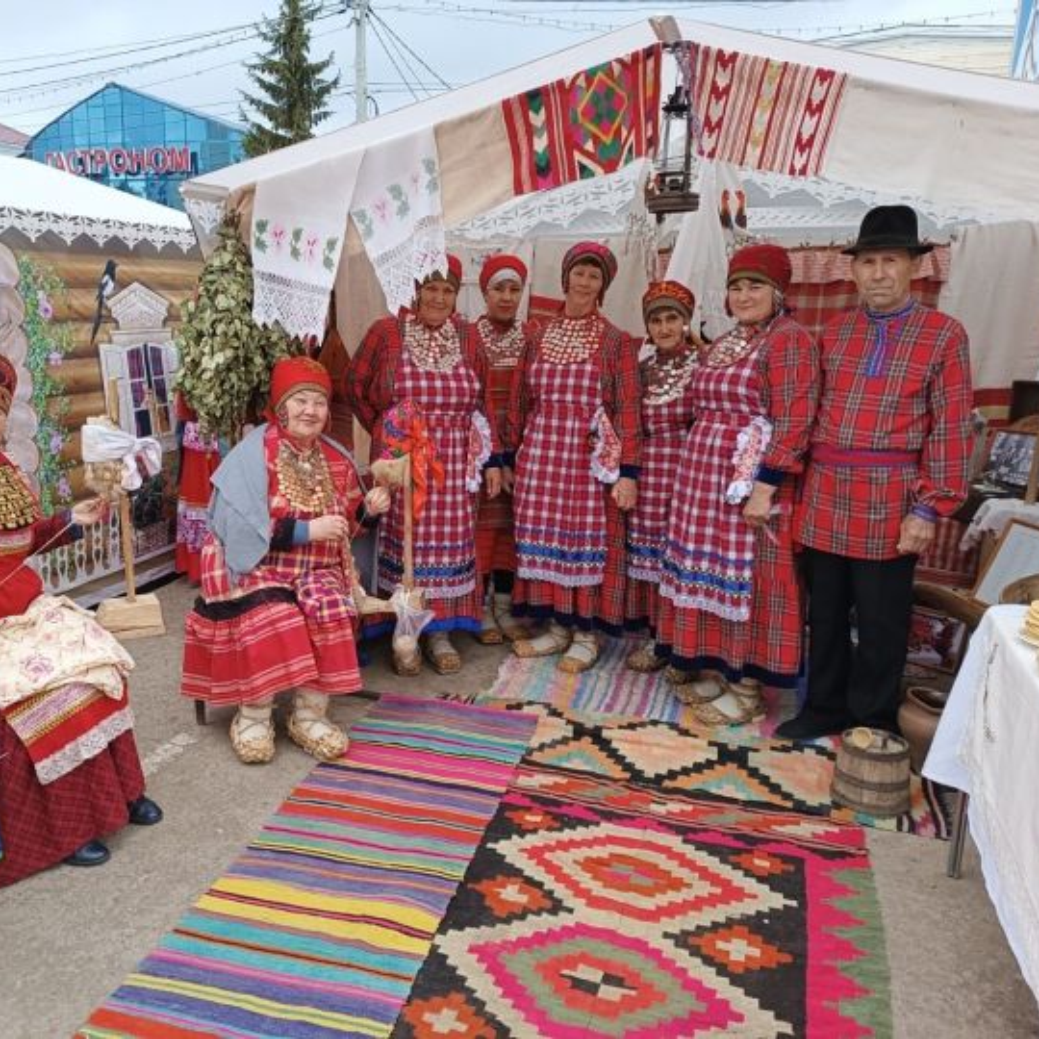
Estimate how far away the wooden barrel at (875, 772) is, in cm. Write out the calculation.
Edge pixels: (871, 728), (872, 816)
Actual size: about 30.8 cm
Apparent size = sqrt((872 - 871)^2 + (816 - 728)^2) = 88 px
Focal length: about 950 px
Depth = focal length * actual size / apparent size = 950 * 30.8 / 88 = 332.5 cm
